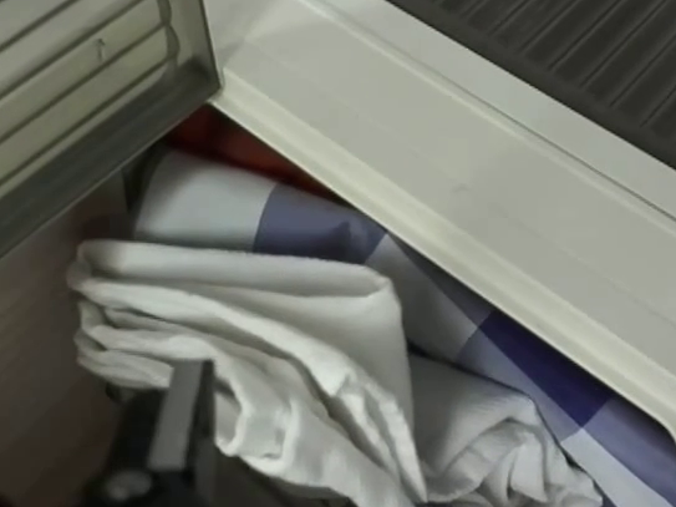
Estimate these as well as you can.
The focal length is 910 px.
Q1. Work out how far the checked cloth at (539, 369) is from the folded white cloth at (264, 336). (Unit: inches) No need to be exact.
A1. Looks like 3 in.

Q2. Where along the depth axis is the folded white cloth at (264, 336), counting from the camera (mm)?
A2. It's 253 mm away.

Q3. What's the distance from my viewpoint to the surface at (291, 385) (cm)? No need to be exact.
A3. Maybe 25 cm.

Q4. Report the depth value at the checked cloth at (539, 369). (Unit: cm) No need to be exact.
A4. The checked cloth at (539, 369) sits about 28 cm away.

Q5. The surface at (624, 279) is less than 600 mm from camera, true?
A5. Yes

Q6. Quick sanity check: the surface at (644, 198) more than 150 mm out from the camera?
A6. Yes

